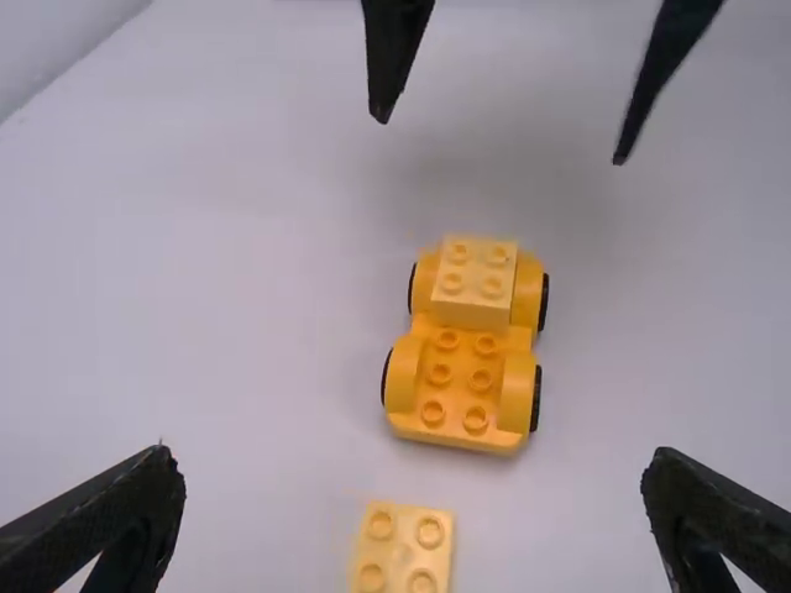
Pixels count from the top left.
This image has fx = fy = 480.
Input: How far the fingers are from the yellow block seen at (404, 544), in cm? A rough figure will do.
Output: 7
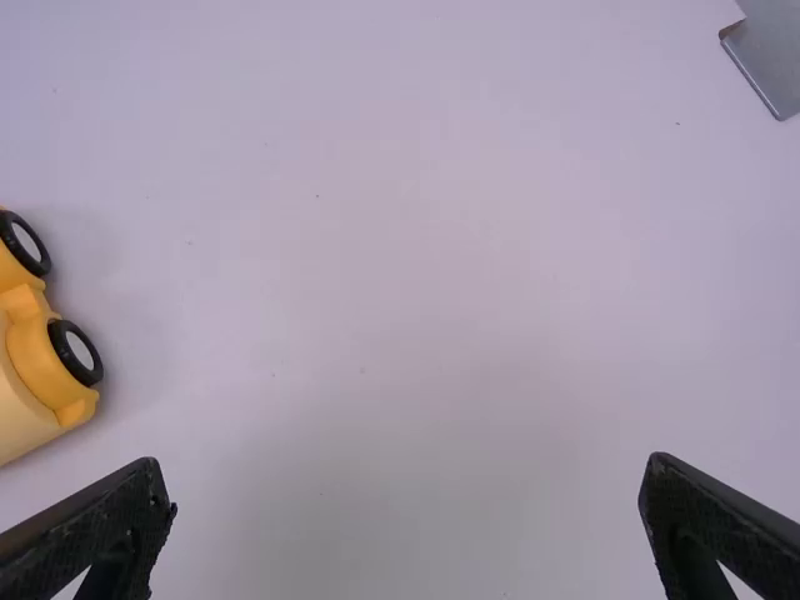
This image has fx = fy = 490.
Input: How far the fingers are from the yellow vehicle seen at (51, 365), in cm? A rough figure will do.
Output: 13
